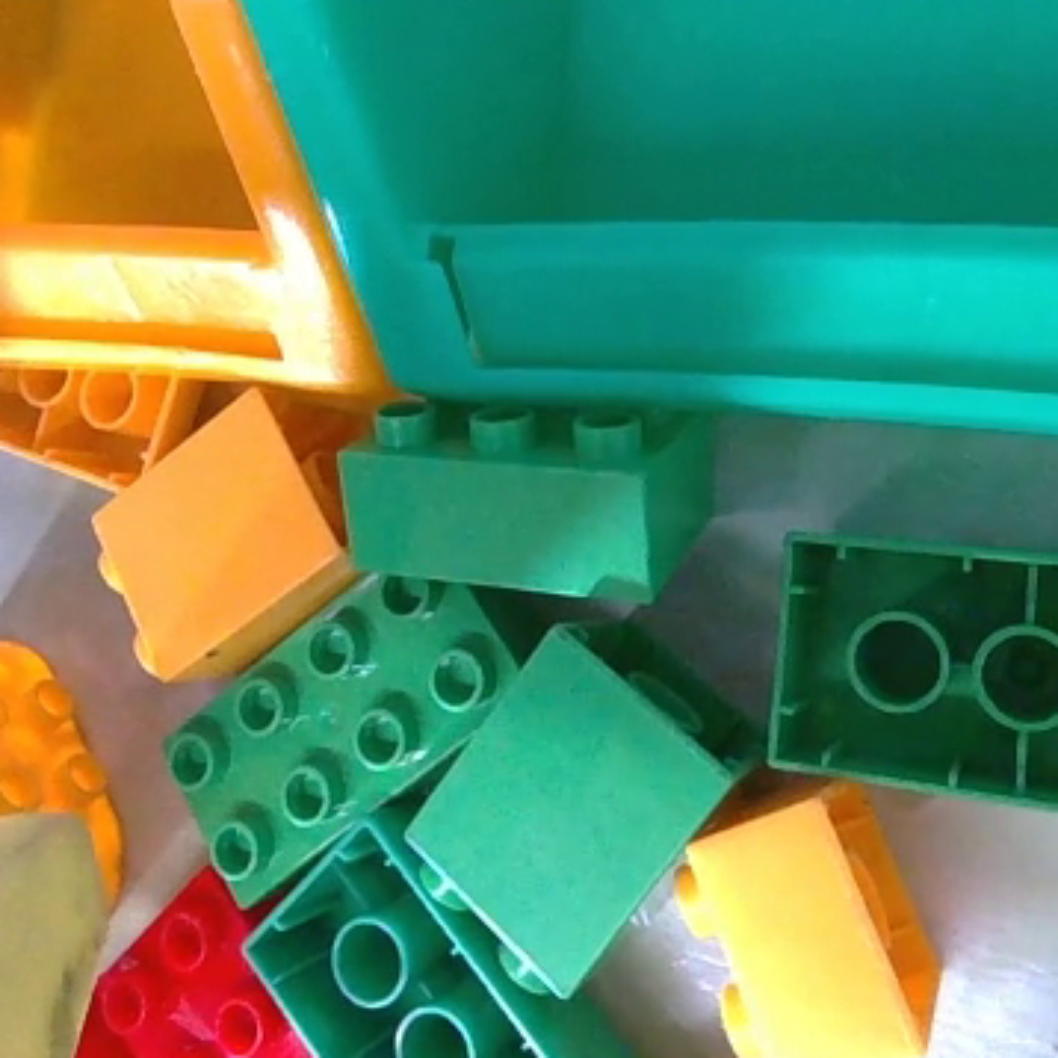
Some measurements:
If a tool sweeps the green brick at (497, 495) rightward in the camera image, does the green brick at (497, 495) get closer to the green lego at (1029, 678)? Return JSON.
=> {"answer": "yes"}
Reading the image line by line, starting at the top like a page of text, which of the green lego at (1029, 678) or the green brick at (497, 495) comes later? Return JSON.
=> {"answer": "the green lego"}
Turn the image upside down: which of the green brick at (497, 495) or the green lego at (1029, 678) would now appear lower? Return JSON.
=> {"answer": "the green brick"}
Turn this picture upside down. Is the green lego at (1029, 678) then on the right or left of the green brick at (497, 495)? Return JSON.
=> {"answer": "left"}
